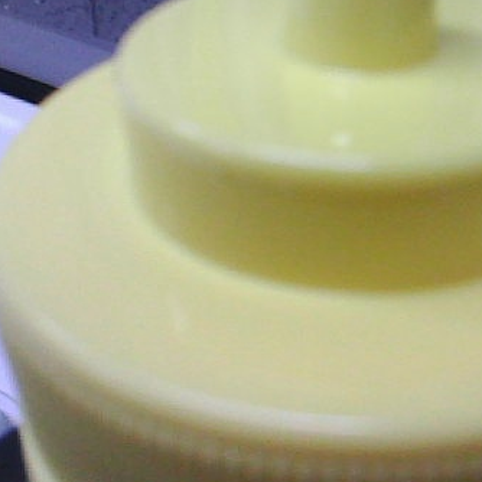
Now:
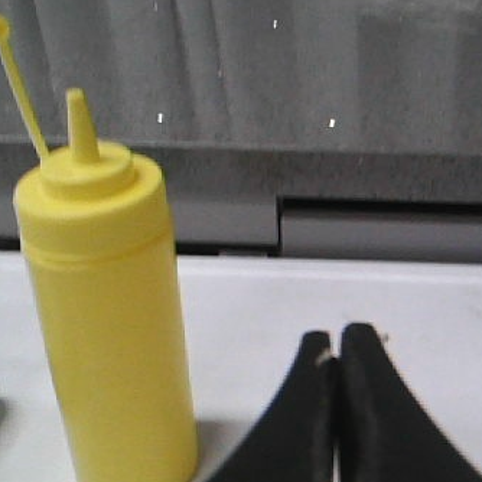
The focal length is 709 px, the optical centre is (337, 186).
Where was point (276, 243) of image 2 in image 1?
out of view
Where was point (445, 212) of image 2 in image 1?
out of view
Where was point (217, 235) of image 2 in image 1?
hidden
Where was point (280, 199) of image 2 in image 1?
out of view
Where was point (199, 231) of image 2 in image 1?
hidden
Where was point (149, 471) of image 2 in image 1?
out of view
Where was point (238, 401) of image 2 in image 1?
out of view
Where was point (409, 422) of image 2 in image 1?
on the gripper
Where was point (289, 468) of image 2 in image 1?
on the gripper
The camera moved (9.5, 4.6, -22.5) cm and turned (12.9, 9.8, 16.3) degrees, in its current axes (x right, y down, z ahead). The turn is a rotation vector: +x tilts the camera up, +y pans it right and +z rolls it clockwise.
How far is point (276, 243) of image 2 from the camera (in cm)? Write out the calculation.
Same point in image 1: out of view, so can't triangulate
Depth by eye ≈ 56.7 cm
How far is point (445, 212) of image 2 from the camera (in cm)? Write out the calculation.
Same point in image 1: out of view, so can't triangulate
Depth by eye ≈ 55.7 cm
